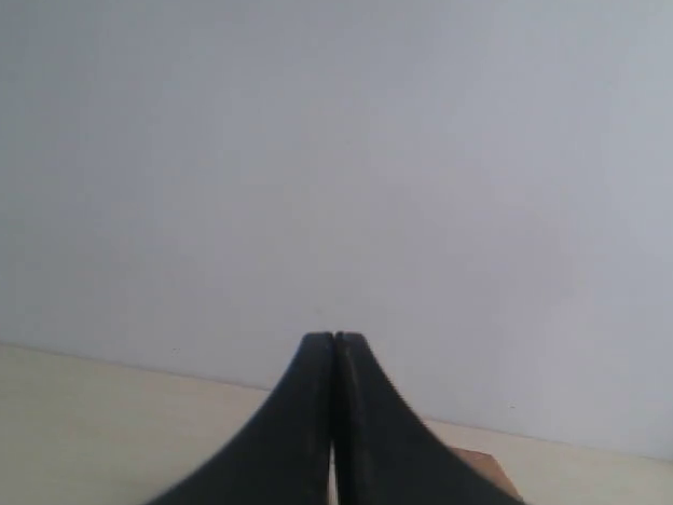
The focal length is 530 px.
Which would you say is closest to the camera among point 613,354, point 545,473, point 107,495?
point 107,495

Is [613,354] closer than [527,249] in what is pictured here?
No

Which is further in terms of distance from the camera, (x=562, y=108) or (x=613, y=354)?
(x=613, y=354)

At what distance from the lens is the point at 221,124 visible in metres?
0.620

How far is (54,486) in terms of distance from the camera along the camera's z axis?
1.564ft

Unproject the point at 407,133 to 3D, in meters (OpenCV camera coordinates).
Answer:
(0.089, -0.150, 0.660)

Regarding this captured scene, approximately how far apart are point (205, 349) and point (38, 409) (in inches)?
7.99

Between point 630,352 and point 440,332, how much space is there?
310mm

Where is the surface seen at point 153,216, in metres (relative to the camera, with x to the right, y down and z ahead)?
(-0.223, -0.044, 0.646)

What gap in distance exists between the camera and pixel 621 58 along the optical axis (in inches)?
26.41

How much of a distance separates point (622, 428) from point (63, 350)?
836 mm

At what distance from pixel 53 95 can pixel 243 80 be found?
20.7 cm

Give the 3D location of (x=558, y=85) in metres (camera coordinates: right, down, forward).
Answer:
(0.279, -0.210, 0.668)

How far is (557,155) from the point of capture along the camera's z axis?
0.706 metres

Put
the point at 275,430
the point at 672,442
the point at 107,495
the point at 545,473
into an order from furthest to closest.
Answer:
the point at 672,442 > the point at 545,473 > the point at 107,495 > the point at 275,430

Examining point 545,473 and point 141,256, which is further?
point 545,473

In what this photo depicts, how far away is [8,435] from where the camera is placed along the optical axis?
0.518m

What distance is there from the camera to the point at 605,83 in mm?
678

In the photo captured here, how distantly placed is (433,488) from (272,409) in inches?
1.14

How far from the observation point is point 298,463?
6.9 cm

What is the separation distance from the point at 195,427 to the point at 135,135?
34.2cm

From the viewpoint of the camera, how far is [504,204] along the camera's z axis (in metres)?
0.718

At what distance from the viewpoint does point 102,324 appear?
2.228ft
